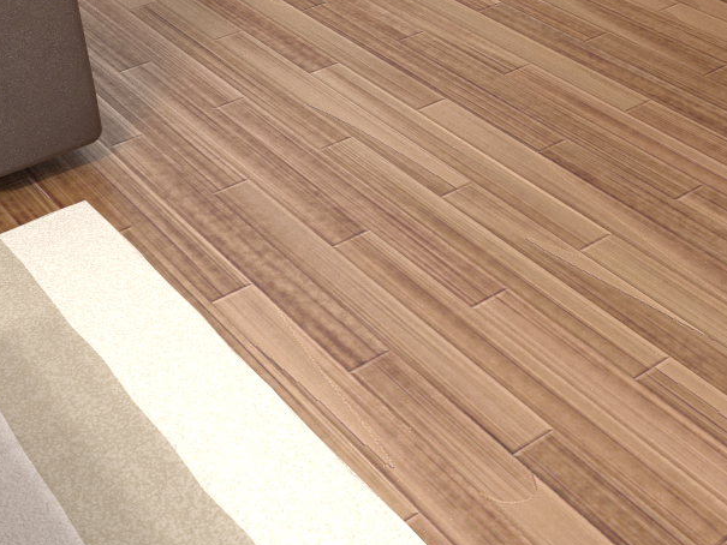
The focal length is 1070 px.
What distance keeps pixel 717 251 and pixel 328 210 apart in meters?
0.72

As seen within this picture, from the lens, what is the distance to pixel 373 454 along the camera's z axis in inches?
61.3

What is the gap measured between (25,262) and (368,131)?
0.76 m

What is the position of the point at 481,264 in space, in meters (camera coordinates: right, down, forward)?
(0.21, -0.01, 1.90)

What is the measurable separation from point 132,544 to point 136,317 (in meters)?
0.48

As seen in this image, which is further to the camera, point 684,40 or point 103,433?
point 684,40

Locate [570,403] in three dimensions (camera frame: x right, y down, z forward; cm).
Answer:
(32, 20, 163)

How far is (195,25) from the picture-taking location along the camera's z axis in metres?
2.68

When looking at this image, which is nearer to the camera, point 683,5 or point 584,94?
point 584,94

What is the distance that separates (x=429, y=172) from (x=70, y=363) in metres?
0.82

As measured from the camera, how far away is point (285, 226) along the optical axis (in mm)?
2005

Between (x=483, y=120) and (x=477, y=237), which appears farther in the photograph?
(x=483, y=120)

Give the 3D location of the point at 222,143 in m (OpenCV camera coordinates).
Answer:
(-0.30, -0.27, 2.24)

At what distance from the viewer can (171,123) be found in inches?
90.9

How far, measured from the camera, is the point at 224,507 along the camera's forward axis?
58.0 inches

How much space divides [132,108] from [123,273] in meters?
0.60

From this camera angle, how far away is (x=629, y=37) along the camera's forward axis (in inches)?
102

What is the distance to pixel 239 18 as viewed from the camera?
107 inches

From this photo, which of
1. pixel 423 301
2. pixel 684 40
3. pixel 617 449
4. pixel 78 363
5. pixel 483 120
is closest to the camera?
pixel 617 449

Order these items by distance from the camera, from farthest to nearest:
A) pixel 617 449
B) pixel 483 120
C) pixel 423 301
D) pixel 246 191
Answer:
pixel 483 120, pixel 246 191, pixel 423 301, pixel 617 449

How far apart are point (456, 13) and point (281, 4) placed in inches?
17.7

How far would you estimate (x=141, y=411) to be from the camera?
5.32 ft

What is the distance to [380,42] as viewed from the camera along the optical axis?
102 inches
